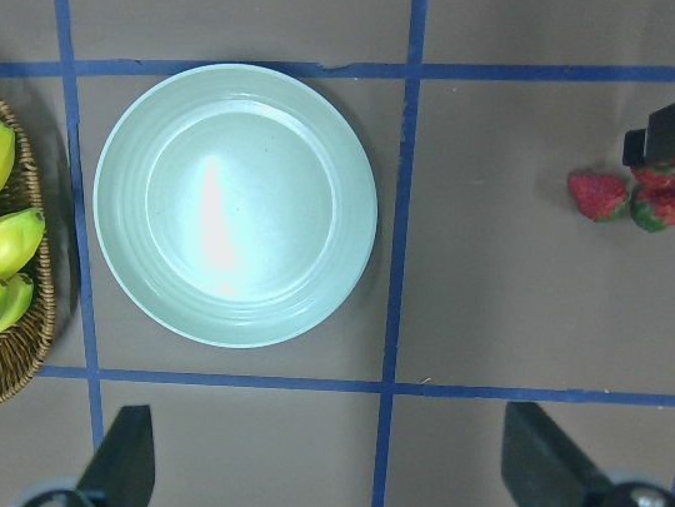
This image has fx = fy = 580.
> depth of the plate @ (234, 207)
It's 421mm away.
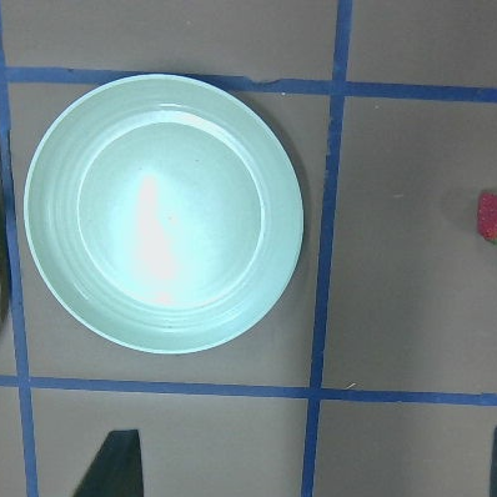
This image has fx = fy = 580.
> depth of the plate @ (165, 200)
It's 428mm away.
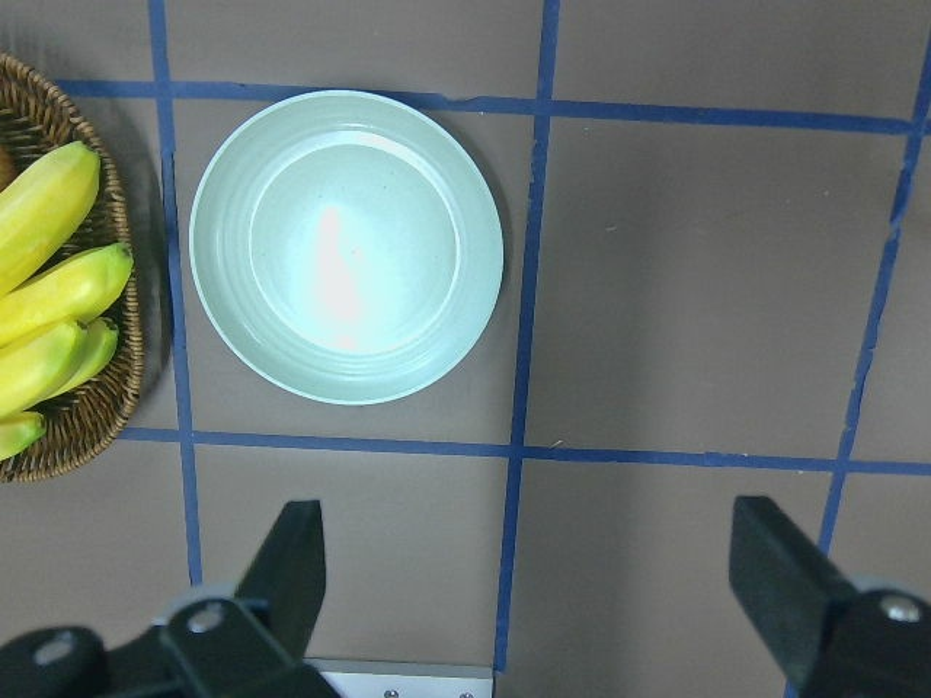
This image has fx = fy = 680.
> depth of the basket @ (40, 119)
It's 416mm away.
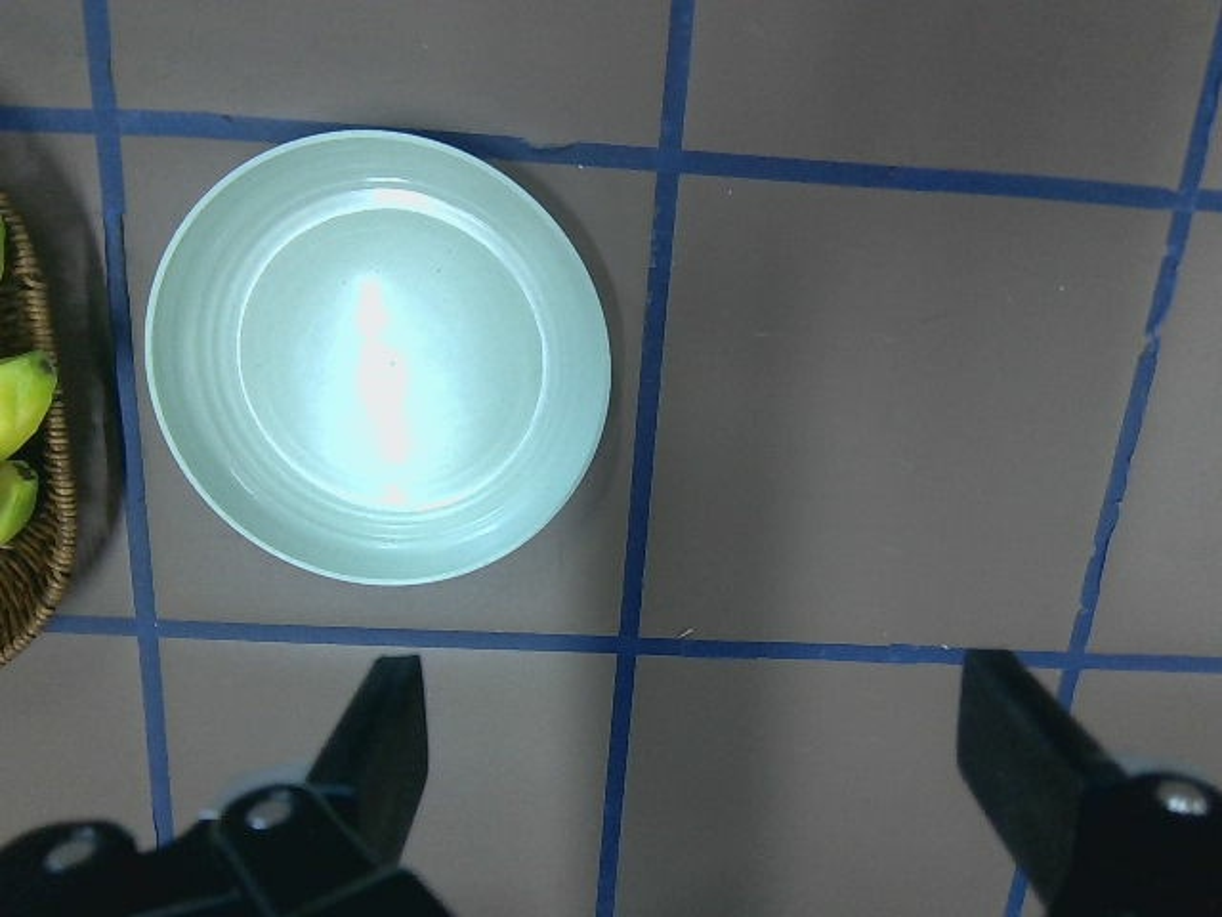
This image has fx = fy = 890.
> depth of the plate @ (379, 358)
It's 403mm away.
